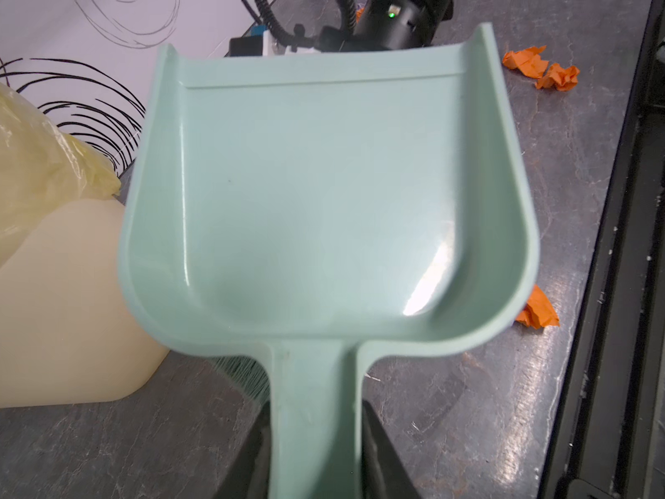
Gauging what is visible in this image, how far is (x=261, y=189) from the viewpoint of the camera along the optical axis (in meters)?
0.123

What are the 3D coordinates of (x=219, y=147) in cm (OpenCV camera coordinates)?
(-5.2, -4.4, 12.7)

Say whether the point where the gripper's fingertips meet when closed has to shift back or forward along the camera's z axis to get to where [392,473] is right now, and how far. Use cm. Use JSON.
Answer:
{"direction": "back", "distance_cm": 3.5}

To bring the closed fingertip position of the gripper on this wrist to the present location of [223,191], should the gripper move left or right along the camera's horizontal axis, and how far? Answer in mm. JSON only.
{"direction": "left", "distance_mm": 43}

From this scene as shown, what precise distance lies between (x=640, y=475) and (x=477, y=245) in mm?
279

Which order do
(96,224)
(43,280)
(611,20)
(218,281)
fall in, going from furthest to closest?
1. (611,20)
2. (96,224)
3. (43,280)
4. (218,281)

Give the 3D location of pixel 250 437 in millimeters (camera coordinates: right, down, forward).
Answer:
(-21, 44, 68)

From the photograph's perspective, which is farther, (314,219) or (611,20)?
(611,20)

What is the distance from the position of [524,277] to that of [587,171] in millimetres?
379

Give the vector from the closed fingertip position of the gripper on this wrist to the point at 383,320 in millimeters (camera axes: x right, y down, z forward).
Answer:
(26, -25, 20)

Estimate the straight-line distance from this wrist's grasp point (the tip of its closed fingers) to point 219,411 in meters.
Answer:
0.271

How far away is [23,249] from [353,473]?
23.8 cm

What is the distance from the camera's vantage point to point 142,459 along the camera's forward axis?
0.296 metres

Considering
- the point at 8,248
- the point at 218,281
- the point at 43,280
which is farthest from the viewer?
the point at 43,280

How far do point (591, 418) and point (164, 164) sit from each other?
36.8 centimetres

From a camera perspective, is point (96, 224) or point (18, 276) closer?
point (18, 276)

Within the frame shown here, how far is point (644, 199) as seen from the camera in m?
0.329

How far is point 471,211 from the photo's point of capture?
0.118 m

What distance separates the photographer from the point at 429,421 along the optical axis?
0.271m

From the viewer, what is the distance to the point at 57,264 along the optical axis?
0.194 m

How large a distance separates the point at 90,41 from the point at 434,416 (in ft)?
2.357

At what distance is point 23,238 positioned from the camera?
17.1 centimetres

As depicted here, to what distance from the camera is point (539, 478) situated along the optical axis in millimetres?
242

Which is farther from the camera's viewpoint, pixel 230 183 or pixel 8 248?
pixel 8 248

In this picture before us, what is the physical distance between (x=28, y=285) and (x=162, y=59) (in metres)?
0.177

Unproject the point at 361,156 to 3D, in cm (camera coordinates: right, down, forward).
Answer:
(1.2, -3.8, 12.5)

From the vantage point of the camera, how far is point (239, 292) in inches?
4.55
